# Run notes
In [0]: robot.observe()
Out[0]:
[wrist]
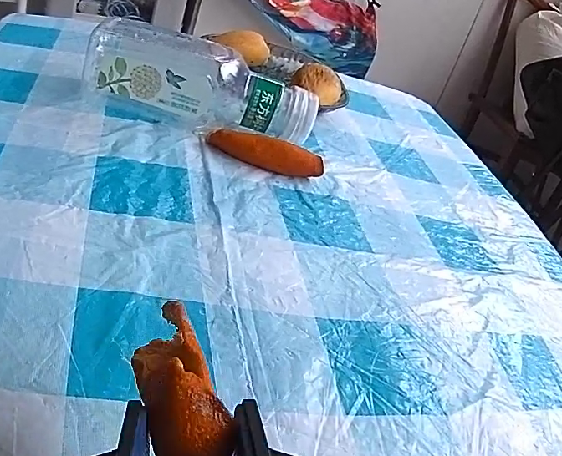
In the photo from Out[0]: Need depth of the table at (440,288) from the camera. Approximately 0.292 m
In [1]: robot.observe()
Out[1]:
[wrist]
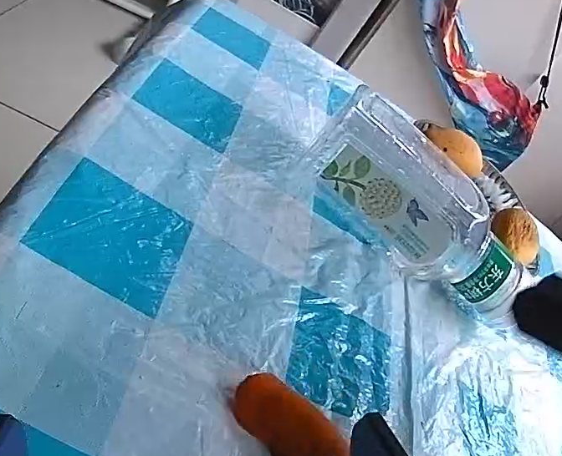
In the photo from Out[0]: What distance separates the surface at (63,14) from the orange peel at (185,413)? Approximately 1.292 m
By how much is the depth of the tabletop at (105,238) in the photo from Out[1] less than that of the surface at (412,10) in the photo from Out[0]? 1.158 m
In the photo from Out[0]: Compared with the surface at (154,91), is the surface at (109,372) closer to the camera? Yes
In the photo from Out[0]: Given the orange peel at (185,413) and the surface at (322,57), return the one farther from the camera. The surface at (322,57)
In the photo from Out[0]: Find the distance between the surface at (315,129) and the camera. Approximately 0.419 m
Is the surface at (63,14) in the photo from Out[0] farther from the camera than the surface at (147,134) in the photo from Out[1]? Yes
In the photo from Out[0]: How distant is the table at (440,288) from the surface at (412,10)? Approximately 1.266 m
